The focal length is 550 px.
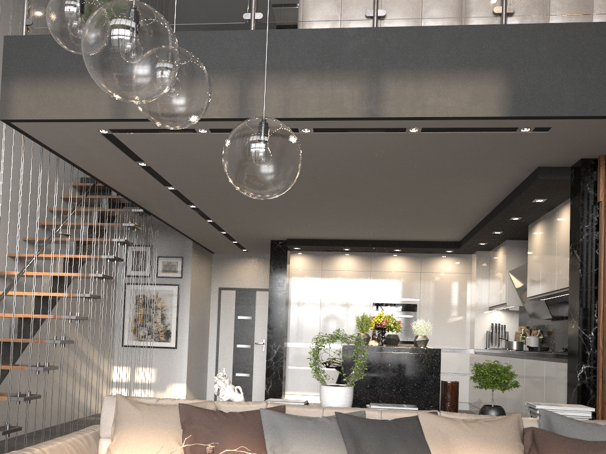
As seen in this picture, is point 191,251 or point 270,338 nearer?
point 270,338

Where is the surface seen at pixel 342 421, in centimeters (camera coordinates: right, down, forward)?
(21, 100, 270)

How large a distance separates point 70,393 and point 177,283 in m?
2.26

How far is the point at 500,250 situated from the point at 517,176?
2674mm

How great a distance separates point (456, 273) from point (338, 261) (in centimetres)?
174

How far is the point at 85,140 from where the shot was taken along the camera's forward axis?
14.1 ft

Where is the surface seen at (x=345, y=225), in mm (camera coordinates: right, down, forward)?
(535, -16, 6952)

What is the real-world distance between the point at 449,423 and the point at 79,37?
2.28 metres

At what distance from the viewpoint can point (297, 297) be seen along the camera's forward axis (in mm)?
8250

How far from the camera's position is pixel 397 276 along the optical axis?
26.8 ft

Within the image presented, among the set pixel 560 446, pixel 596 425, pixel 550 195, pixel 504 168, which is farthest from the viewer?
pixel 550 195

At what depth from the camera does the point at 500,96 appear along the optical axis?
3.66 m

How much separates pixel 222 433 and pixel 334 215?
13.4 ft

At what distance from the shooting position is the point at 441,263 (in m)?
8.16

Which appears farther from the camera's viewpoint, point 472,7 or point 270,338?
point 270,338

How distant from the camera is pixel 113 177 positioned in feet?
17.3

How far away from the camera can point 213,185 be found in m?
5.40

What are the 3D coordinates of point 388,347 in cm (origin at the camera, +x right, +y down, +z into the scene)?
(78, 110, 492)

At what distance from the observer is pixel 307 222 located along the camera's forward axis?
6891 millimetres

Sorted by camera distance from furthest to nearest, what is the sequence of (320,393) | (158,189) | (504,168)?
(158,189), (504,168), (320,393)

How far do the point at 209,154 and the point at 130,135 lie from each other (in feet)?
2.06

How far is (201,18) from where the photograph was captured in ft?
13.3

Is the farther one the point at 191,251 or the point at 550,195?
the point at 191,251
